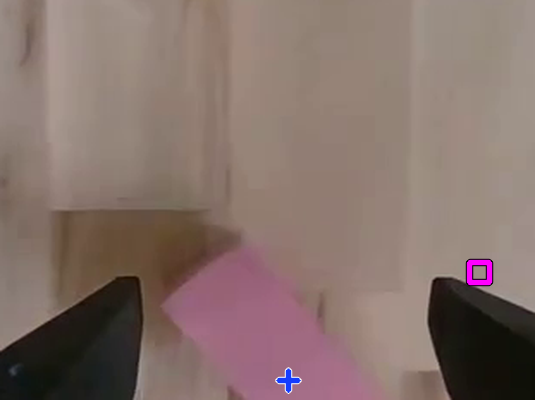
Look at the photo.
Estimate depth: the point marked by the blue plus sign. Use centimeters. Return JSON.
{"result_cm": 13.6}
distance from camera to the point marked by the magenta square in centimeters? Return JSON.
{"result_cm": 15.2}
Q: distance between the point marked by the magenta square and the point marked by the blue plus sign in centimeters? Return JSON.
{"result_cm": 5.9}
